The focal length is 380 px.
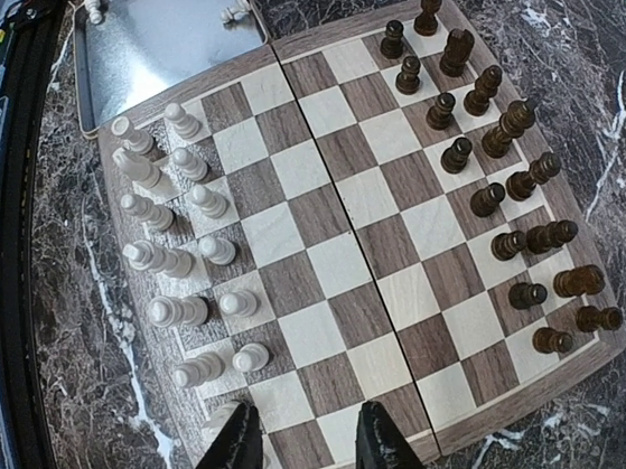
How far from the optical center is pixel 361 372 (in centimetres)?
20.1

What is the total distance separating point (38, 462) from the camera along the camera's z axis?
22.7 cm

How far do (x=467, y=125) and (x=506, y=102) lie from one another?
0.037m

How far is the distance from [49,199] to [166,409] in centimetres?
19.4

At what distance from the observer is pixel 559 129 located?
242 mm

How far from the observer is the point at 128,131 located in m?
0.211

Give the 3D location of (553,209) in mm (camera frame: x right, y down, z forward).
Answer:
(151, -15, 208)

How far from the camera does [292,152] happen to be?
0.228 meters

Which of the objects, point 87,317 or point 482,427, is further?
point 87,317

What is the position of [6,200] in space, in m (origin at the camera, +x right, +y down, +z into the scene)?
(-0.282, -0.029, 0.274)

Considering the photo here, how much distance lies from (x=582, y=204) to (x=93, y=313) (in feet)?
1.199

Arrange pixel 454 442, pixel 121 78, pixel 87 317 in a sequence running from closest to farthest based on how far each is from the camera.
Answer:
pixel 454 442 → pixel 87 317 → pixel 121 78

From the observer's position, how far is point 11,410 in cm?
23.7

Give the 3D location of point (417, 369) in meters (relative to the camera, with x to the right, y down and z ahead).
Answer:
(0.057, 0.075, 0.198)

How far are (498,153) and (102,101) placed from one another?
0.307 m

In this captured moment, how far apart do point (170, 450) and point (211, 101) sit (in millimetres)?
241

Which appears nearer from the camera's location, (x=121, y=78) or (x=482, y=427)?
(x=482, y=427)

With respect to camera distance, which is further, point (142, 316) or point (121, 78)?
point (121, 78)

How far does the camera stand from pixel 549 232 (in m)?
0.179

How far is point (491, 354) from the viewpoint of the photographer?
0.196m

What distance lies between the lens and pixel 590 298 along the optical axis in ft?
0.640

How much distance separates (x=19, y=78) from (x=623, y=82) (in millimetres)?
591

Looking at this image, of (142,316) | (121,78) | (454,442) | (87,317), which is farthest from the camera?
(121,78)
